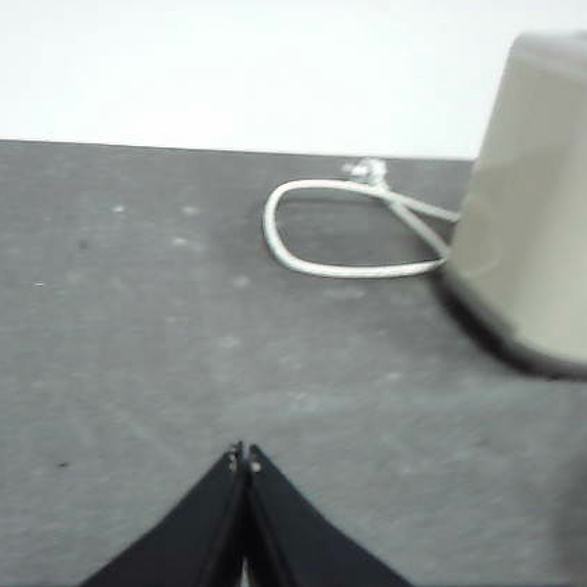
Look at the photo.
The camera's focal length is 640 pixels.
<question>how much to move the arm left or right and up or down so it lines up with the toaster at [576, 211]
Round it. Answer in a sentence.</question>
<answer>I'd say 7 inches to the right and 1 inch up.</answer>
<question>how far till the fingertips are even with the toaster at [576, 211]
Round it. Tell me briefly.</question>
<answer>9 inches.</answer>
